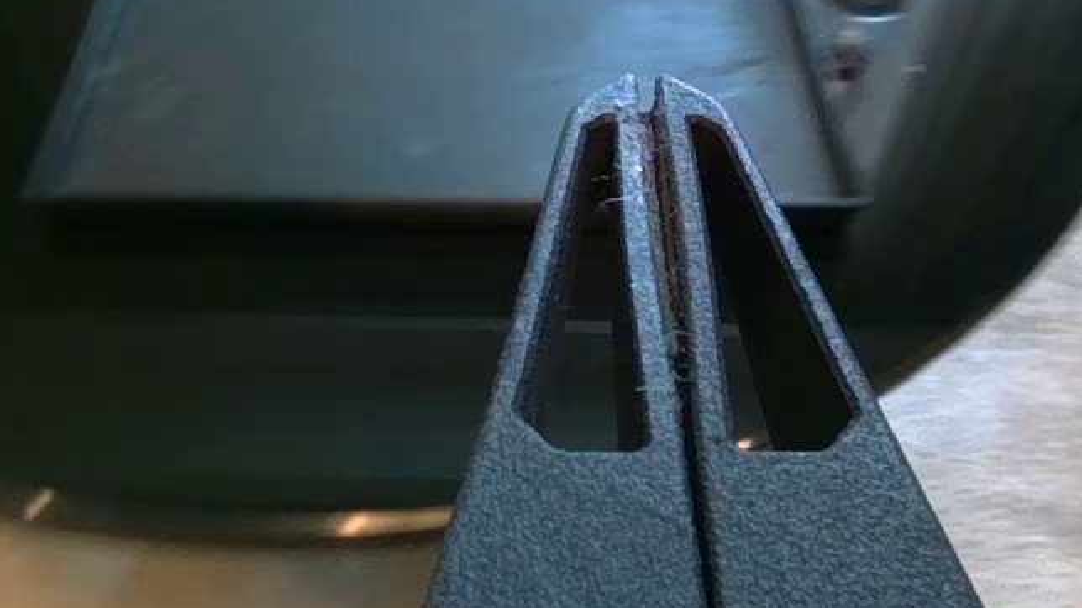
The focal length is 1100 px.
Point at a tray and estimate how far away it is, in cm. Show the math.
Pixel: (353, 37)
Opposite edges: (83, 37), (808, 53)
Apparent span = sqrt((808 - 83)^2 + (53 - 37)^2) = 725 px
Physical span ≈ 37.2 cm
Distance from the camera = focal length * physical span / apparent span = 1100 * 37.2 / 725 = 56.4 cm
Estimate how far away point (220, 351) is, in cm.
43.6
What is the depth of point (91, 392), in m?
0.42
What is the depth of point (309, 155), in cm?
50.9
